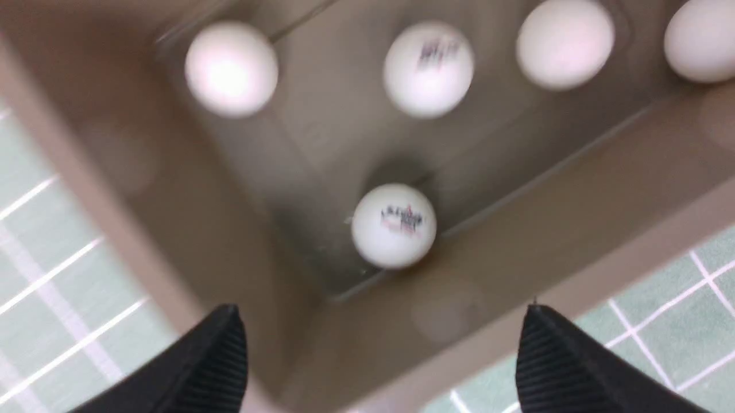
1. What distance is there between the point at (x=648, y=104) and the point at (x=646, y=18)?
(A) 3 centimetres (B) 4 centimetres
B
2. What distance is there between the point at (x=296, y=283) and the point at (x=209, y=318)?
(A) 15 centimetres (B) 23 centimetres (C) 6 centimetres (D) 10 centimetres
A
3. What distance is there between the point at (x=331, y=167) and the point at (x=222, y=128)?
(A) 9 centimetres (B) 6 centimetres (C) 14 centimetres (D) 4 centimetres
B
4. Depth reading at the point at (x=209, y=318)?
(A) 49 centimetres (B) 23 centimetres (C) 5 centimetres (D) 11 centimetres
D
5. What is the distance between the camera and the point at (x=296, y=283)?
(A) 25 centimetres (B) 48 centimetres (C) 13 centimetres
A
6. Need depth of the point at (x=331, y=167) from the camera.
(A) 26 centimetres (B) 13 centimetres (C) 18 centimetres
A
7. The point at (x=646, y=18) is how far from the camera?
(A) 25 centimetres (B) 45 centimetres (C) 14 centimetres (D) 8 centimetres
A
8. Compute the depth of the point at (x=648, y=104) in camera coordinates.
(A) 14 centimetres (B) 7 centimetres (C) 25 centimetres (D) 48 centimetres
C
